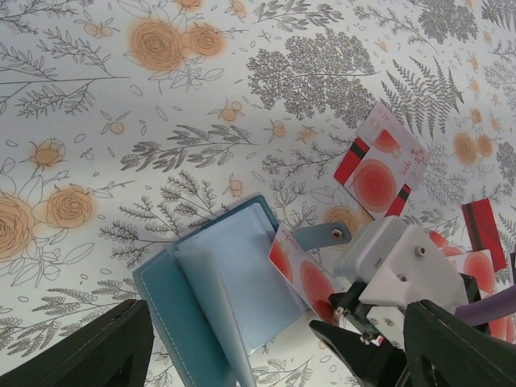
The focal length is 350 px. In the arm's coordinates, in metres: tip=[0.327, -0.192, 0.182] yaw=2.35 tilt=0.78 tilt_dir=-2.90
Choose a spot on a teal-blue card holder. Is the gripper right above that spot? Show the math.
Teal-blue card holder: pixel (244, 306)
Spot straight below the gripper: (170, 289)
Gap right in the picture ≈ 0.055 m
Gap up in the picture ≈ -0.015 m
Picture right, in the arm's axes = (cos(yaw), sin(yaw)) = (cos(2.35), sin(2.35)) = (-0.703, 0.711)
Picture up, in the arm's axes = (-sin(yaw), cos(yaw)) = (-0.711, -0.703)
Move = gap right × picture right + gap up × picture up = 0.055 × (-0.703, 0.711) + (-0.015) × (-0.711, -0.703) = (-0.028, 0.050) m
Goal = tip + move = (0.327, -0.192) + (-0.028, 0.050) = (0.299, -0.142) m
Distance to move = √((-0.028)² + 0.050²) = 0.057 m
Lined up (within 0.02 m)? 0.057 ≥ 0.02, so no
